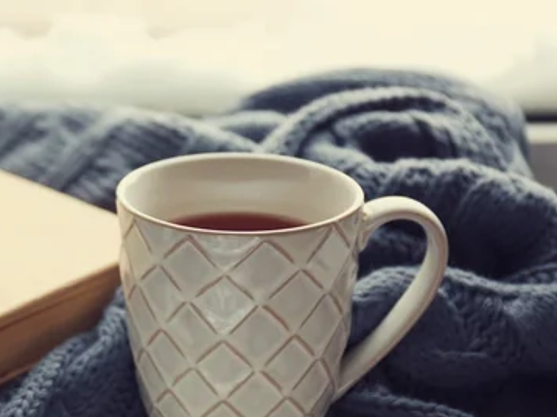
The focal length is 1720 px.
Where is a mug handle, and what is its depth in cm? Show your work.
Position in the image: (411, 293)
Opposite edges: (339, 397), (422, 204)
Apparent size = sqrt((422 - 339)**2 + (397 - 204)**2) = 210 px
Real size ~ 7.7 cm
Depth = focal length * real size / apparent size = 1720 * 7.7 / 210 = 63.1 cm
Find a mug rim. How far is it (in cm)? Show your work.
Position in the image: (237, 156)
Opposite edges: (115, 190), (364, 199)
Apparent size = sqrt((364 - 115)**2 + (199 - 190)**2) = 249 px
Real size ~ 9.2 cm
Depth = focal length * real size / apparent size = 1720 * 9.2 / 249 = 63.6 cm
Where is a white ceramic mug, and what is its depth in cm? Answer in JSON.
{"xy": [254, 305], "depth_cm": 60.0}
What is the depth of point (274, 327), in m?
0.60
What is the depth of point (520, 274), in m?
0.67
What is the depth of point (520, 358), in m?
0.66
